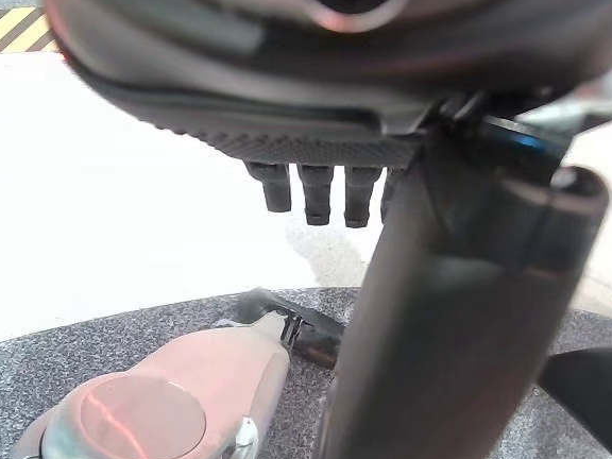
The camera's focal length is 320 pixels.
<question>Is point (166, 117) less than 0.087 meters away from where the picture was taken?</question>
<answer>yes</answer>
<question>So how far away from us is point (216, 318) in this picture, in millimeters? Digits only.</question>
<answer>497</answer>
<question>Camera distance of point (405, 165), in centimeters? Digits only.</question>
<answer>8.0</answer>
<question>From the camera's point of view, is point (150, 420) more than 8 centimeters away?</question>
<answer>yes</answer>
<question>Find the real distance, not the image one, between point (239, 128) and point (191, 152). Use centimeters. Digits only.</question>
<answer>51.0</answer>
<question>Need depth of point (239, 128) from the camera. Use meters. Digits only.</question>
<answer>0.065</answer>
